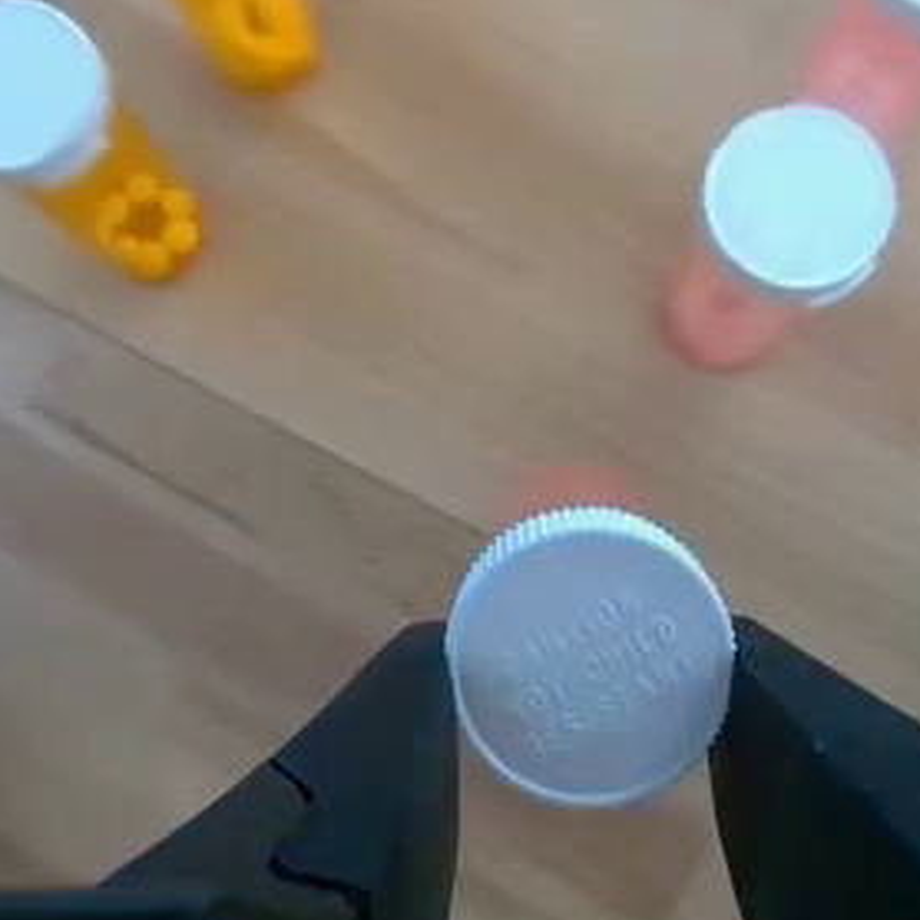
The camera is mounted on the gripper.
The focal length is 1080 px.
The white cap at column 587, row 633 less wide than 60 mm? (yes/no)
=> Yes
the depth at the white cap at column 587, row 633 (millimetres)?
=> Its depth is about 94 mm.
